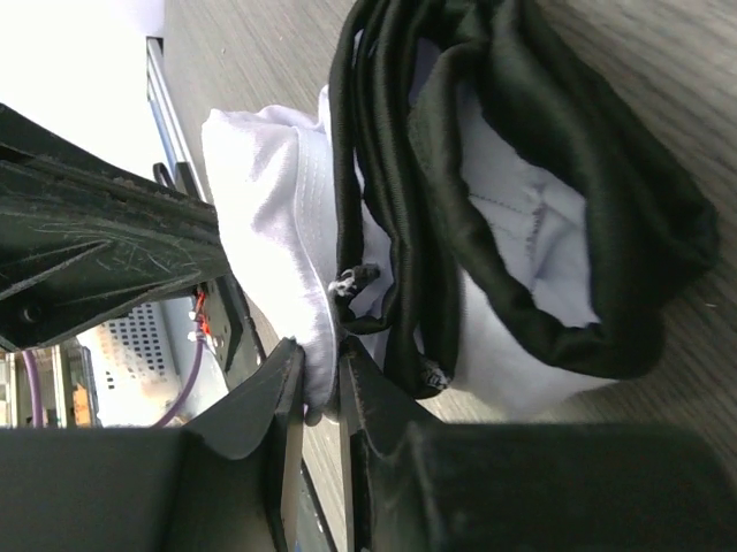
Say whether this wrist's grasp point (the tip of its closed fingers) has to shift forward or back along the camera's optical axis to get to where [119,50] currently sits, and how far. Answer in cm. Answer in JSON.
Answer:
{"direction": "forward", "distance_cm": 41.9}

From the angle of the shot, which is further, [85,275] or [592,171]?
[85,275]

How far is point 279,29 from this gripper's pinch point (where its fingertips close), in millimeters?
162

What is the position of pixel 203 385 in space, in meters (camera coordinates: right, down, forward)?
(-0.167, 0.111, 0.490)

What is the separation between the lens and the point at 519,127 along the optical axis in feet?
0.323

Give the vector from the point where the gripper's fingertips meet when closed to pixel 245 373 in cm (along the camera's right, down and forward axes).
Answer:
(-7.8, 5.4, 22.2)

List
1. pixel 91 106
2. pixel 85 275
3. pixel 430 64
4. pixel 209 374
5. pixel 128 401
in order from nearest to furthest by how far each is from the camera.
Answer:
pixel 430 64, pixel 85 275, pixel 209 374, pixel 91 106, pixel 128 401

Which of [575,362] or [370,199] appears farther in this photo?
[370,199]

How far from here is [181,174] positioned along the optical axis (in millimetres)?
451

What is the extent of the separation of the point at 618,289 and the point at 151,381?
705mm

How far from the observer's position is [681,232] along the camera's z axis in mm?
86

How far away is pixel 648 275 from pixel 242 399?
2.86 inches

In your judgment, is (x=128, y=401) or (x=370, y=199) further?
(x=128, y=401)

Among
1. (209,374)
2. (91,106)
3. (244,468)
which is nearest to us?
(244,468)

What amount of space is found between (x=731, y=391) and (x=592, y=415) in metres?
0.030

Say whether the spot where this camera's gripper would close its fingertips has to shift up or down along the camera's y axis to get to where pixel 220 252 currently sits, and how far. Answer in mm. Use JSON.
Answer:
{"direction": "up", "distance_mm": 27}

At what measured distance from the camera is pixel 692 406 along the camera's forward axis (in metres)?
0.094

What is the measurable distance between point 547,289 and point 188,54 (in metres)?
0.402

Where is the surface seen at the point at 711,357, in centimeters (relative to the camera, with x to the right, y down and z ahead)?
(5.9, 1.4, 9.0)

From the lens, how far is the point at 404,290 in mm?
114

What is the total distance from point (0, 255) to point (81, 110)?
1.825ft

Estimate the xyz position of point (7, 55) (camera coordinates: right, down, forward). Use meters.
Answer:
(-0.396, -0.242, 0.515)

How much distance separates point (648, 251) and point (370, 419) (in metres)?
0.053

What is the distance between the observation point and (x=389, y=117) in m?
0.112

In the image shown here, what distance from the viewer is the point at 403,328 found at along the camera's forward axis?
11.4 cm

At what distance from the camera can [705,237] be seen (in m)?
0.084

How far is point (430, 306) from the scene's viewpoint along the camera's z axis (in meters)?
0.115
